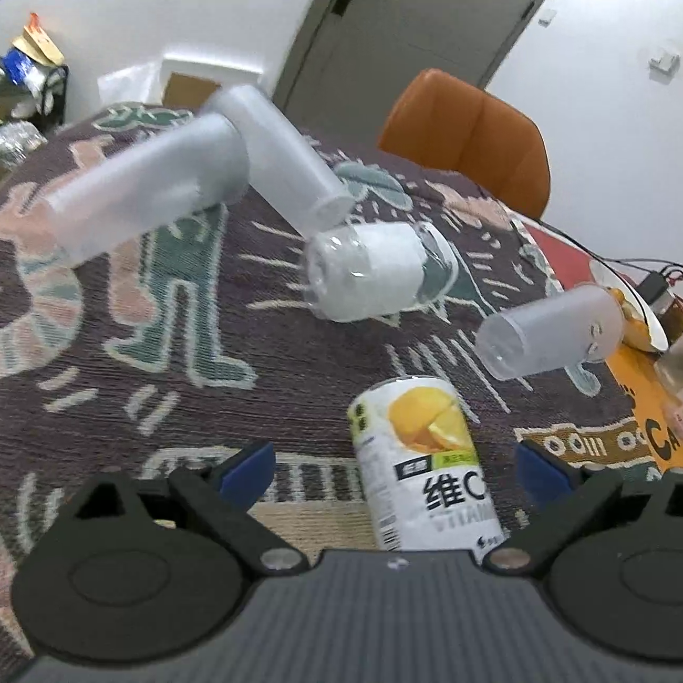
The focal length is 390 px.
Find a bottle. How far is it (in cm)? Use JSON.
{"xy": [360, 271], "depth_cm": 24.0}
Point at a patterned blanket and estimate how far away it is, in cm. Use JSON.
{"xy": [182, 347], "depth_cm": 20.4}
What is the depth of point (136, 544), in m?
0.053
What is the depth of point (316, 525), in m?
0.179
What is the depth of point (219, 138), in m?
0.229
